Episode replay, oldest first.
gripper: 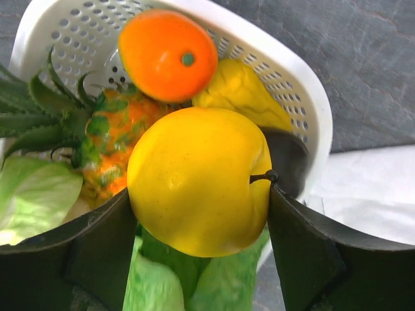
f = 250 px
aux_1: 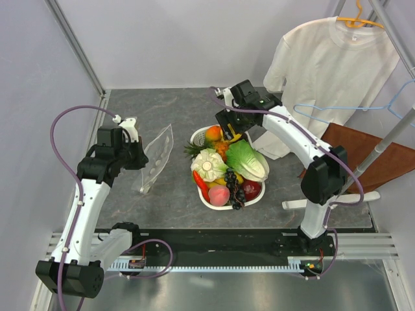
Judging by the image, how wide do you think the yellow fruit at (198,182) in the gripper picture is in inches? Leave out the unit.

2.8

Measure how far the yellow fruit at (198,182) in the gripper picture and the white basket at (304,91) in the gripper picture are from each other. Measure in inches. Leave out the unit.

4.5

